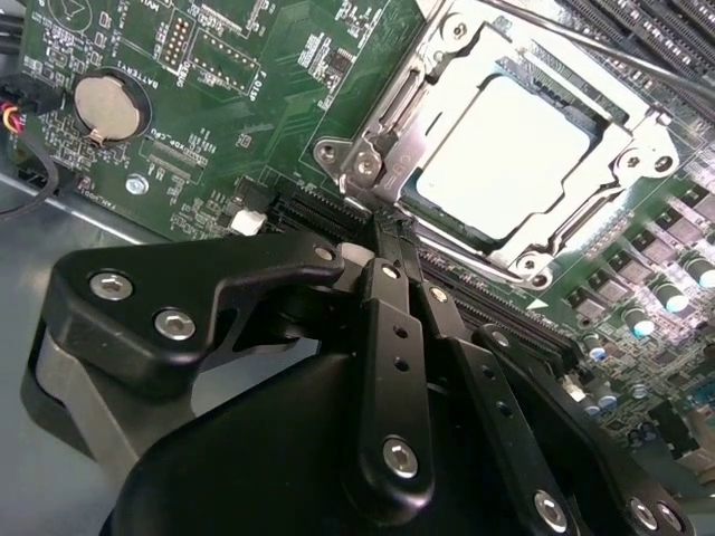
Compute the norm of the vector from the coin battery at pixel column 104, row 106 to the surface at column 63, row 38.
Answer:
~22 mm.
From the cpu cover at pixel column 416, row 112, how far is the thin metal rod at pixel column 629, row 59?
Answer:
~62 mm.
I want to know how far the coin battery at pixel column 104, row 106 is from the camera.
Answer:
~136 mm.
In three-dimensional space, how far apart are the surface at column 365, row 366 and the surface at column 411, row 80?
Answer:
~87 mm.
